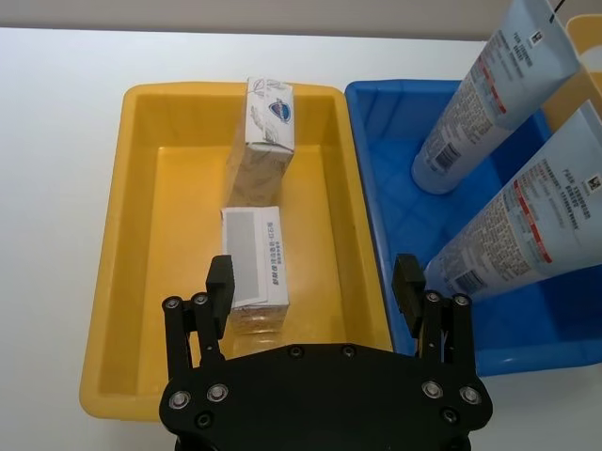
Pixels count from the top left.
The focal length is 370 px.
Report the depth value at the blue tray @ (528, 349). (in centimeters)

Roughly 24.5 centimeters.

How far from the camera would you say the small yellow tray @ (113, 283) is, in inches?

Roughly 9.5 inches.

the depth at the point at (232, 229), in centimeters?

Roughly 21.8 centimeters.

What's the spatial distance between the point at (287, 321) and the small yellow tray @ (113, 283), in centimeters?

Roughly 13.4 centimeters.

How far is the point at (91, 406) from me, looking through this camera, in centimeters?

Roughly 20.5 centimeters.

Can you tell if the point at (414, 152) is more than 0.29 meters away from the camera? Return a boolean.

True

